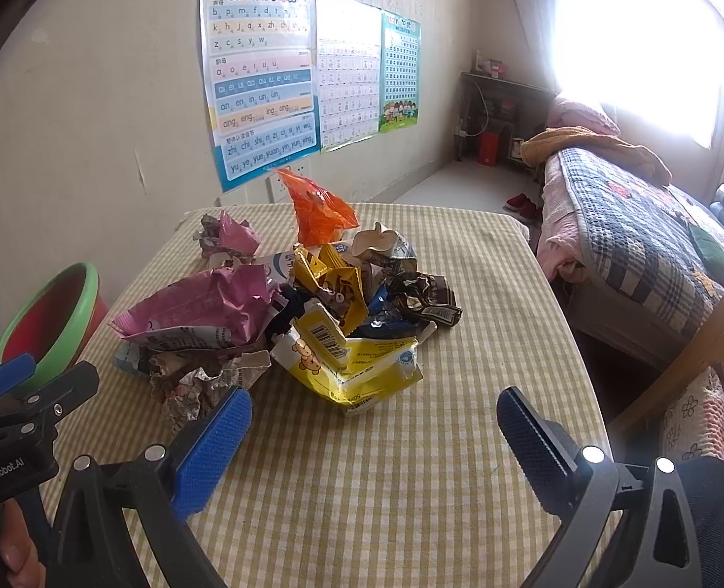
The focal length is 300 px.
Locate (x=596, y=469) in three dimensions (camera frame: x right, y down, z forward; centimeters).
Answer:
(5.8, 4.3, 4.8)

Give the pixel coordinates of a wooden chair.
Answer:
(709,349)

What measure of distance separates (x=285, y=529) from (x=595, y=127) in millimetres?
2194

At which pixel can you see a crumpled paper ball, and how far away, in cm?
(196, 388), 14.9 cm

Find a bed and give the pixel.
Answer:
[645,236]

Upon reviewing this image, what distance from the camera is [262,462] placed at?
0.576 feet

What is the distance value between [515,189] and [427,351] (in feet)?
6.284

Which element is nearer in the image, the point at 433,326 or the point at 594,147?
the point at 433,326

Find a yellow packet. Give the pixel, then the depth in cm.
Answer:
[354,364], 21.9 cm

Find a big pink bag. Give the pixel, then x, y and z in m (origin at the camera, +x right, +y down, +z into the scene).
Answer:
(201, 310), at (-0.109, 0.010, 0.186)

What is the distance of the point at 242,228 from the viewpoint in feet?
0.923

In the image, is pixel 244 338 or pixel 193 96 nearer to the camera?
pixel 244 338

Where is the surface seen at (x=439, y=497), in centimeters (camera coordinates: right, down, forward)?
(4.8, 12.8, 15.5)

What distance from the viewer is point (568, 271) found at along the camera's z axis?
34.0cm

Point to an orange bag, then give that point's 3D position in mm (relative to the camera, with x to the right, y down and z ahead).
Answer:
(317,211), at (-40, -74, 263)

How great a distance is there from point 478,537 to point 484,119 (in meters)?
2.494

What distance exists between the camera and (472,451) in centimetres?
17.7

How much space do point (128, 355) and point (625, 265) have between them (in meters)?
0.567

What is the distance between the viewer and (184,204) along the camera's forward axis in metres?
0.601

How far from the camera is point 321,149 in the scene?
3.050 feet

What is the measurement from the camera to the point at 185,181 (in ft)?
1.897

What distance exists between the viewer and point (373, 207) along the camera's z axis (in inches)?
17.58

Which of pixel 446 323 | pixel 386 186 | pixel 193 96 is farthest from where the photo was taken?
pixel 386 186
